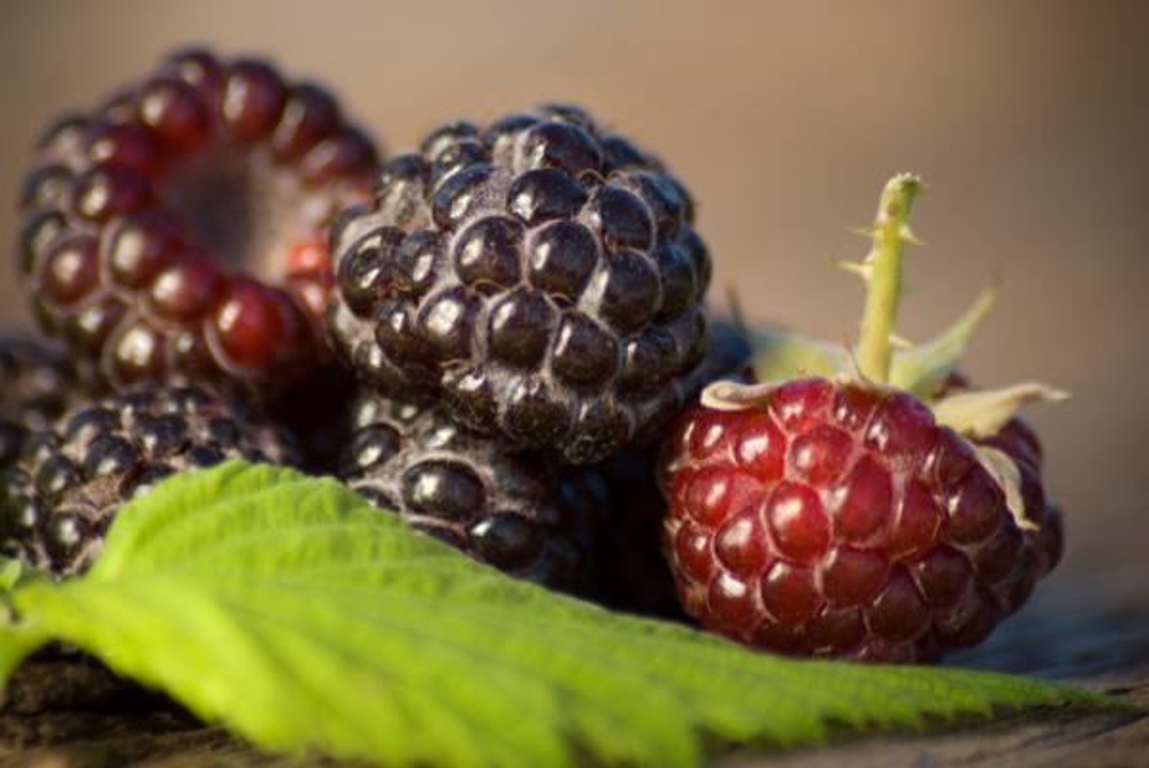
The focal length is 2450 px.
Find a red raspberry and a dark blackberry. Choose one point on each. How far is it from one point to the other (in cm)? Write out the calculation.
Red raspberry: pixel (860, 489), depth ≈ 8.9 cm
Dark blackberry: pixel (529, 282), depth ≈ 9.0 cm
Offset in the image plane ≈ 1.4 cm
Depth offset = 9.0 − 8.9 = 0.1 cm
Straight-line distance = √(offset in the image plane² + depth offset²) = √(1.4² + 0.1²) = 1.4 cm
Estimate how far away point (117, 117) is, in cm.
10.9
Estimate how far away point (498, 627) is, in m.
0.078
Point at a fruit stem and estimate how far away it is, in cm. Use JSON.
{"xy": [885, 276], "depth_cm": 9.3}
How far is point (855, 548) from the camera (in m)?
0.089
